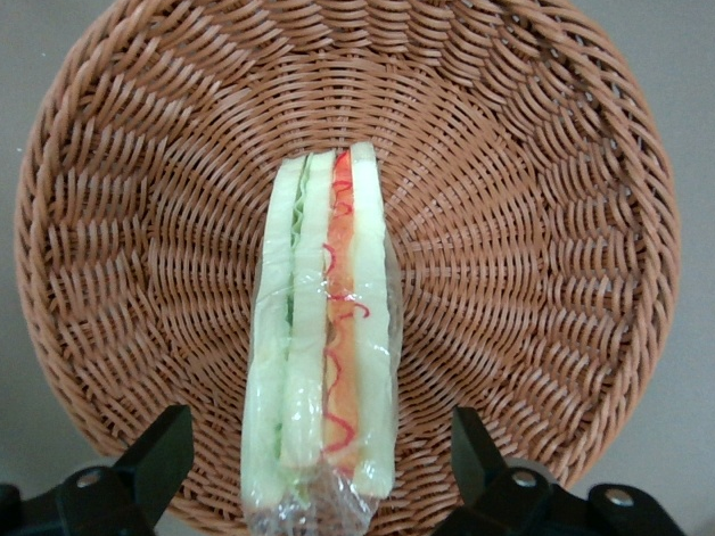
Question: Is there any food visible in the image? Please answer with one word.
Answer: Yes

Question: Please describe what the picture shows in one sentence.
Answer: The picture shows a sandwich in clear plastic wrapping lying in a round, brown woven basket on a grey surface, with two black gripper fingers at the lower edge.

Question: distance from camera to pixel <589, 195>? A rough figure will do.
Answer: 20 cm

Question: Quick one: depth of the sandwich at <327, 323>? A rough figure will do.
Answer: 15 cm

Question: How far does the basket at <515, 221> lie from the point of view of this shot? A rough figure will do.
Answer: 22 cm

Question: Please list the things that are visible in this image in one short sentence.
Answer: A wrapped sandwich, a round woven basket, a grey surface and two black gripper fingers are visible.

